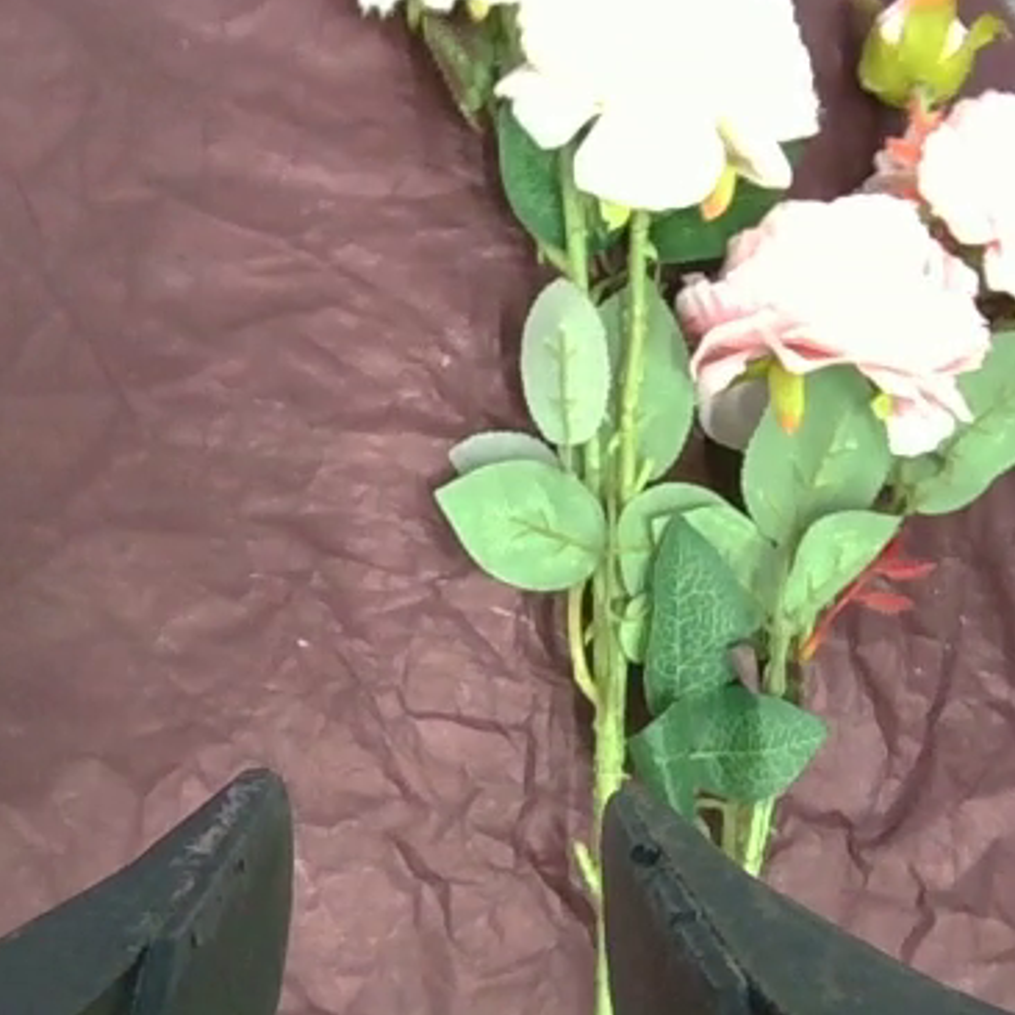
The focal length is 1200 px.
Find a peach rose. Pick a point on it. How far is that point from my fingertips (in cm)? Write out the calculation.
Where the fingertips would meet: at (438, 801), depth: about 14.9 cm
Peach rose: at (838, 289), depth: about 27.8 cm
Forward = object depth - fingertip depth = 27.8 - 14.9 = 12.9 cm
Right of the fingertips: about 9.1 cm
Down from the fingertips: about -10.3 cm
Distance = sqrt(forward^2 + right^2 + down^2) = sqrt(12.9^2 + 9.1^2 + (-10.3)^2) = 18.8 cm
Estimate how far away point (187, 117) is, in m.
0.287
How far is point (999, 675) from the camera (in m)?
0.345
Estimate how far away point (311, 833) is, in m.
0.309
